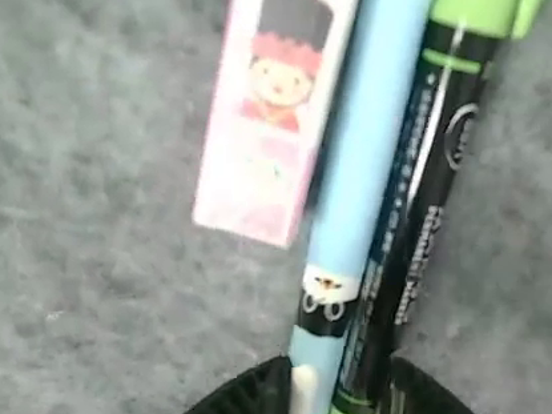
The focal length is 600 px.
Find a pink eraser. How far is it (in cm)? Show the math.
Pixel: (291, 12)
Edges: (217, 84), (330, 106)
Apparent span = √((330 - 217)² + (106 - 84)²) = 115 px
True span ≈ 1.6 cm
Distance = focal length × true span / apparent span = 600 × 1.6 / 115 = 8.3 cm
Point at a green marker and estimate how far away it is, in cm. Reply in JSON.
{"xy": [486, 3], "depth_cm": 8.3}
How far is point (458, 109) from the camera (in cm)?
9.1
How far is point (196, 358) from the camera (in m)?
0.126
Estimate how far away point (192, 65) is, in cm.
9.9
